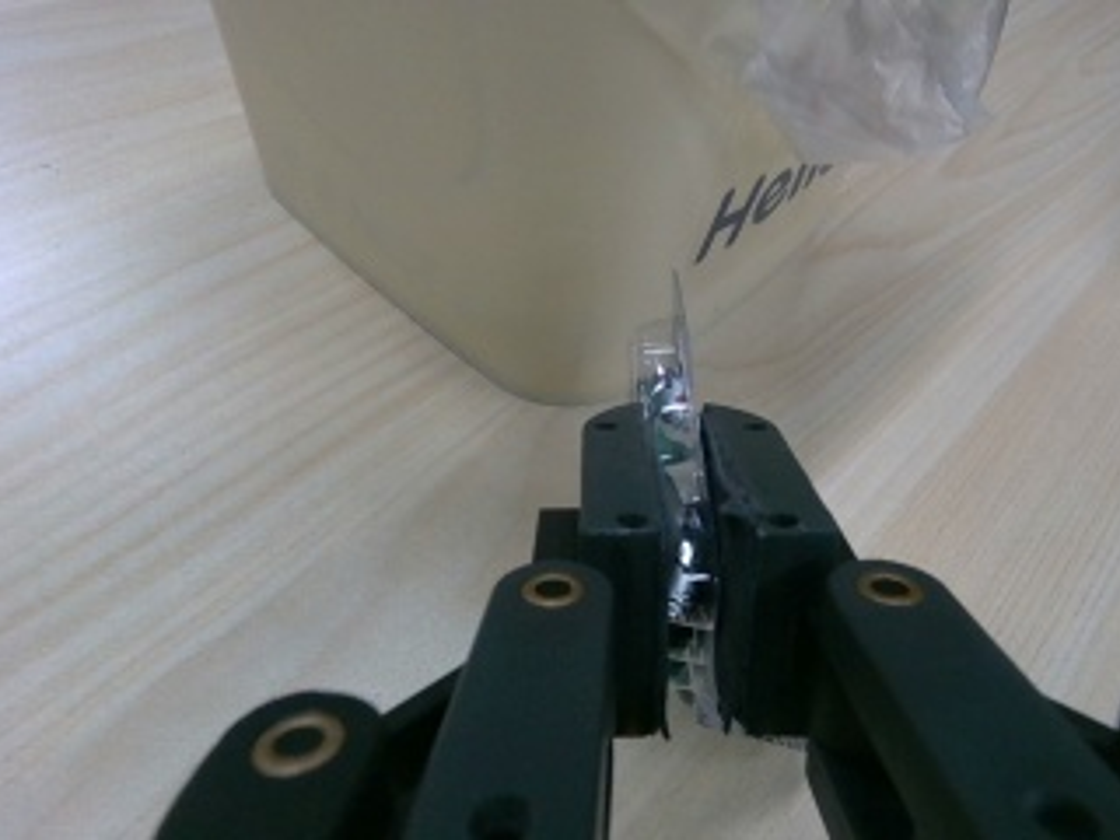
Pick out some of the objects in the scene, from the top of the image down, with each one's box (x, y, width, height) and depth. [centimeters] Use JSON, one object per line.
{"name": "clear plastic bag", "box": [742, 0, 266, 164], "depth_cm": 13.5}
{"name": "beige trash bin", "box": [214, 0, 626, 402], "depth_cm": 14.3}

